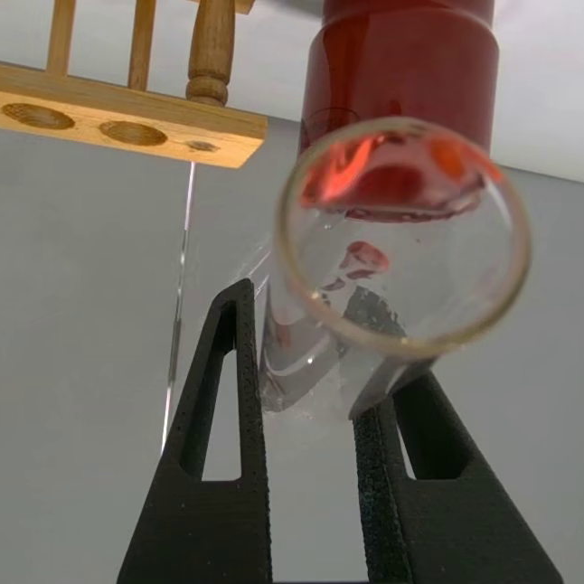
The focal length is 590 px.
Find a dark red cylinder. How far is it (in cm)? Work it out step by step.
Position in the image: (403, 64)
Edge pixels: (307, 73), (496, 75)
Size in pixels = sqrt((496 - 307)**2 + (75 - 73)**2) = 189 px
True size ~ 7.3 cm
Distance from the camera = focal length * true size / size in pixels = 590 * 7.3 / 189 = 22.8 cm
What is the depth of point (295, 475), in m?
0.447
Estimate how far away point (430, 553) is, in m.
0.071
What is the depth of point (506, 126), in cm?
38.5
